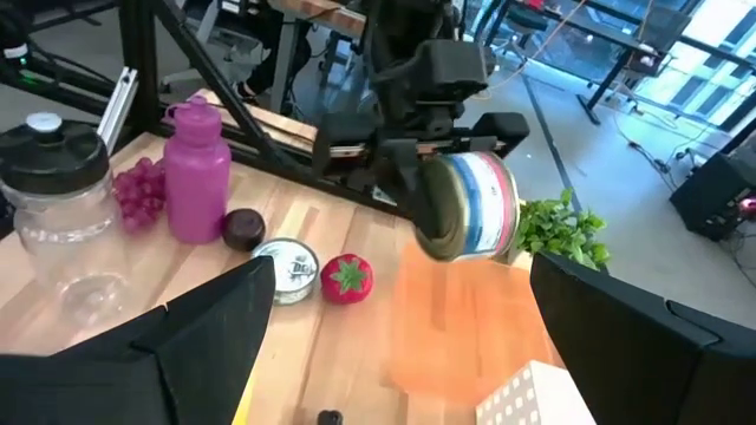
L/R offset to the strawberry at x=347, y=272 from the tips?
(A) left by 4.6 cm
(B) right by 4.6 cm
(A)
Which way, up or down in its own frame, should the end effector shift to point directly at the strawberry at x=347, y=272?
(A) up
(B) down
(B)
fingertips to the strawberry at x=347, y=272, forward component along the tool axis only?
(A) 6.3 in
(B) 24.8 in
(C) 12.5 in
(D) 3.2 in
(C)
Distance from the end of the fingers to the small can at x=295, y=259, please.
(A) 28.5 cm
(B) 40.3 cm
(B)
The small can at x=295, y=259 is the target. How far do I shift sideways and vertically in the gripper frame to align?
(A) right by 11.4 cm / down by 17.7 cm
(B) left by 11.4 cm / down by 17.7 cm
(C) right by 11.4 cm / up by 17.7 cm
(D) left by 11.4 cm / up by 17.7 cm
(B)
